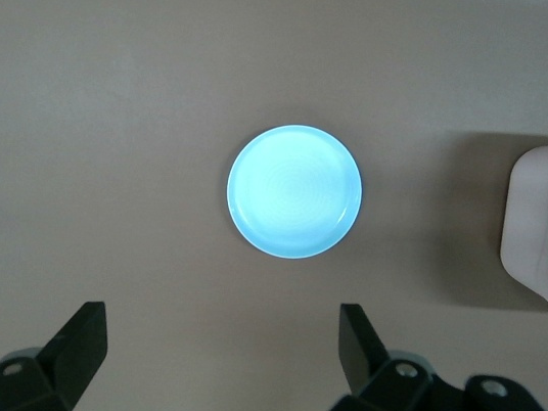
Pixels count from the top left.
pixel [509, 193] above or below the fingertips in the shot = above
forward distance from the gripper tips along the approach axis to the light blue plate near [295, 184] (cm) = 40
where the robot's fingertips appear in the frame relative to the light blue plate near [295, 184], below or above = below
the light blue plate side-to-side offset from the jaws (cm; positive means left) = -8
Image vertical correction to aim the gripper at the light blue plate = up
